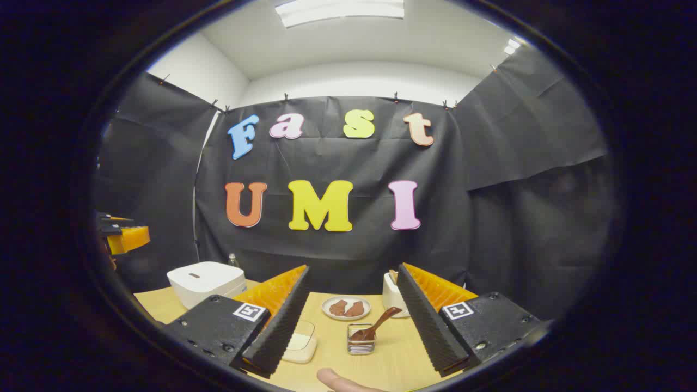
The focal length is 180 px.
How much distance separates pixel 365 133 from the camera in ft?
3.261

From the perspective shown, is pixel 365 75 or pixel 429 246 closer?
pixel 429 246

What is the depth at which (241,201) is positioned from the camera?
2.978 feet

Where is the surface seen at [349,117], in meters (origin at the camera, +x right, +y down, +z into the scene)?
(0.000, -0.599, 1.014)

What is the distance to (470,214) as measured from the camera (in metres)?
0.852

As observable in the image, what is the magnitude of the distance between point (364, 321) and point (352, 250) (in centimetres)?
44.4

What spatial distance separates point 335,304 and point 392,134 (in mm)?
1080

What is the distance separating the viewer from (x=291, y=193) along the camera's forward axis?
0.928 m

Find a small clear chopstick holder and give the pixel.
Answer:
(361, 340)

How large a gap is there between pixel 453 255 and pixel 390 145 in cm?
83.5

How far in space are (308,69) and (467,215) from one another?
2.174 metres

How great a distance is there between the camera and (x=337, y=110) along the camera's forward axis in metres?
1.028

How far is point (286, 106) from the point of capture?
3.353 feet

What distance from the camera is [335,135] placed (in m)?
0.992

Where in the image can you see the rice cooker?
(206, 280)

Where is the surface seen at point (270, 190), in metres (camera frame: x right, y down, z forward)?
(-0.451, -0.058, 0.926)

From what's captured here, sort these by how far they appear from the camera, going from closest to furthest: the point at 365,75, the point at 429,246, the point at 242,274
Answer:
the point at 242,274 < the point at 429,246 < the point at 365,75

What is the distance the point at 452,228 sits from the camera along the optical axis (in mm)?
867

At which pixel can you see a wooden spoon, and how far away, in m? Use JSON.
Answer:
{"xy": [378, 323], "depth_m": 0.337}

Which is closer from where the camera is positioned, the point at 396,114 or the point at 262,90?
the point at 396,114
